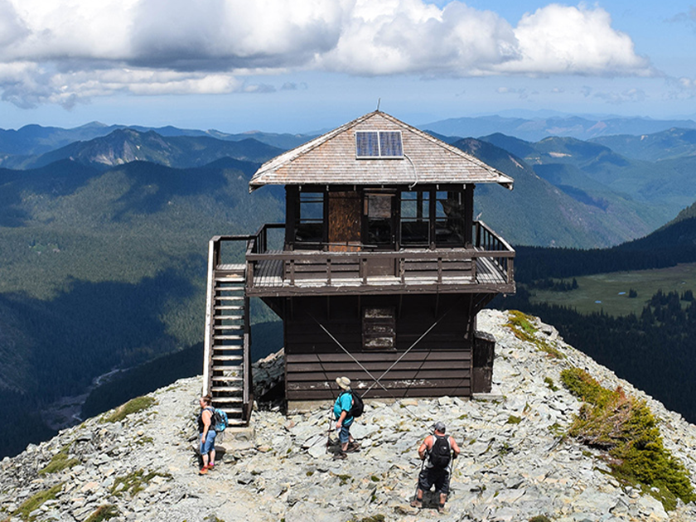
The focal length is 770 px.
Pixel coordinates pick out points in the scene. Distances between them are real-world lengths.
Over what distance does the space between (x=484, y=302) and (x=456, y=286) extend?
2.12 m

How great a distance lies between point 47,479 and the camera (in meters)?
29.5

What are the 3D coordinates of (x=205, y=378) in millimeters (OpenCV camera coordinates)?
(-5455, 4488, 29760)

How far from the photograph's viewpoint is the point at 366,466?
83.3 ft

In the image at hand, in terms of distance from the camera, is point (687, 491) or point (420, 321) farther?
point (420, 321)

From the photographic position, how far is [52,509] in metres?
25.4

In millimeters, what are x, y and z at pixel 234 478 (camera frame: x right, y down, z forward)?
(-3717, 7120, 25393)

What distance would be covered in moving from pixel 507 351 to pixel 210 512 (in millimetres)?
20229

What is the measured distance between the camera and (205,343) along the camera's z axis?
31043mm

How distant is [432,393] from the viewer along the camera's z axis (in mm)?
31296

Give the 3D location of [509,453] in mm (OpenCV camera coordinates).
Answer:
(5423, 6456, 25413)

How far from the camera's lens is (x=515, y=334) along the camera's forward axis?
142 feet

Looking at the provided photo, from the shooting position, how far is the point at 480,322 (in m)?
46.2

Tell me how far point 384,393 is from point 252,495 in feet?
28.5

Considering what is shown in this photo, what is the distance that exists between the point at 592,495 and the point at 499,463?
3373 mm

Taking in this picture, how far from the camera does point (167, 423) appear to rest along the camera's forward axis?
105ft

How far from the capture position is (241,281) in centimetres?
3217

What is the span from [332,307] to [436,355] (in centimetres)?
466

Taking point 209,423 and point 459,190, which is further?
point 459,190

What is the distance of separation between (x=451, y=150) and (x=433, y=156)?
0.91 metres

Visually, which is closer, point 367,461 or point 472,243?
point 367,461
